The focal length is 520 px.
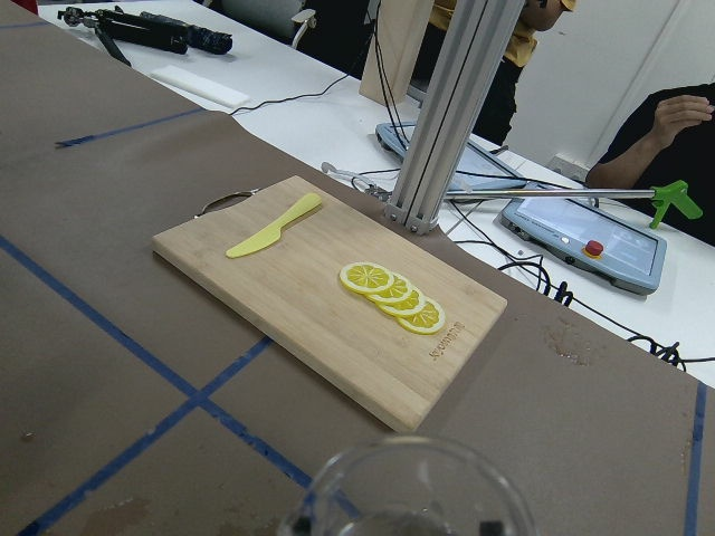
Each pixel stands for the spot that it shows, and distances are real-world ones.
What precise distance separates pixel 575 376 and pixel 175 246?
448 mm

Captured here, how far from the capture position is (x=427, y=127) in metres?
0.619

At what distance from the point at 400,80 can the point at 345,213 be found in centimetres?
79.4

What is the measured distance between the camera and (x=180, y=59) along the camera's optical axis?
125.0cm

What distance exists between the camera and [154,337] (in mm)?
464

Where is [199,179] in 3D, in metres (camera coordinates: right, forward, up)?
(-0.209, 0.677, 0.114)

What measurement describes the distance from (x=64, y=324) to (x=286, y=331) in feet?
0.632

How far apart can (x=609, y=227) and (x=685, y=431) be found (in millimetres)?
580

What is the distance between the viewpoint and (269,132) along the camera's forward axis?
3.487 ft

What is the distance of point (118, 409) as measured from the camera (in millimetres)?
402

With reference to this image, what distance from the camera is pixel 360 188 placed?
96.0 centimetres

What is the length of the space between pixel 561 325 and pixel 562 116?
2002 mm

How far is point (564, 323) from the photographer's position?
62.7 centimetres

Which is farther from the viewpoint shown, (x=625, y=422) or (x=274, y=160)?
(x=274, y=160)

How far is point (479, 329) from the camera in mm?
553

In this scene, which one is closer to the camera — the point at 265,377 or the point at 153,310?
the point at 265,377

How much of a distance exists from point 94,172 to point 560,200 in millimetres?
864

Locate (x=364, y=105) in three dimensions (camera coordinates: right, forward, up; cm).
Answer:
(1.5, 130.7, 40.7)

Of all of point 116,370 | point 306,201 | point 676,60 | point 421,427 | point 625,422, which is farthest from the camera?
point 676,60

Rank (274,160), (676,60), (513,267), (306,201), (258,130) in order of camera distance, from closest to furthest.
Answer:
(306,201) < (274,160) < (513,267) < (258,130) < (676,60)

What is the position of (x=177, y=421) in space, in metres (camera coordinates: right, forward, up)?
(-0.143, 0.406, -0.122)

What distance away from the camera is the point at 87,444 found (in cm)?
37.5

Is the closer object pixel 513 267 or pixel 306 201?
pixel 306 201
